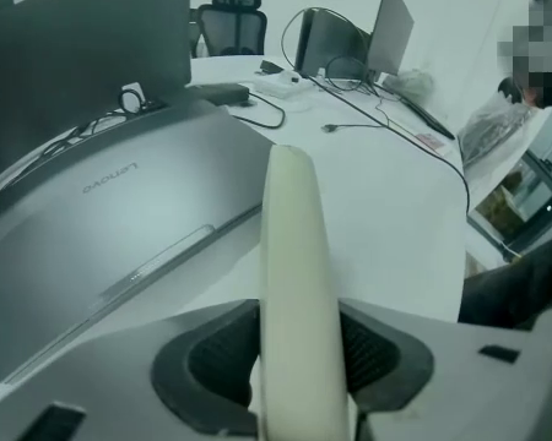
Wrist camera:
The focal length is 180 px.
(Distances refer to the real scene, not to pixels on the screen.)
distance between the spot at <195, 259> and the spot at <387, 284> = 17.1 centimetres
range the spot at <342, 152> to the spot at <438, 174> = 23.4 centimetres
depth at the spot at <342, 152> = 28.1 centimetres
